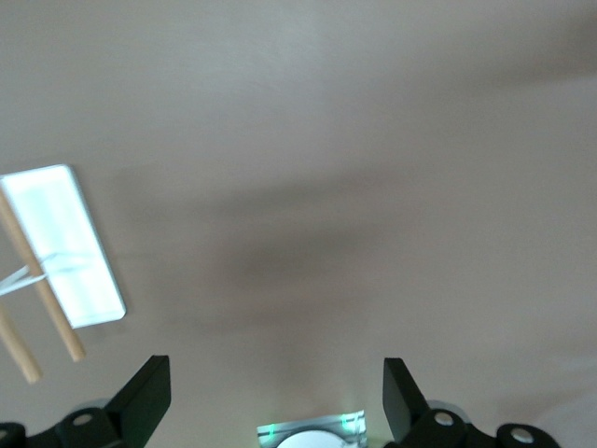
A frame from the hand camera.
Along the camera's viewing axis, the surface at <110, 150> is 47.7 cm out.
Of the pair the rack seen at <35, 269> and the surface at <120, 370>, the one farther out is the surface at <120, 370>.
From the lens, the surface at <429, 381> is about 62.4 cm away.
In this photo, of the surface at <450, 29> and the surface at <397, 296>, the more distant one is the surface at <397, 296>.
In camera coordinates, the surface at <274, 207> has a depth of 51.3 cm.
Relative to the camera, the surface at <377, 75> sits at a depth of 46.4 cm.
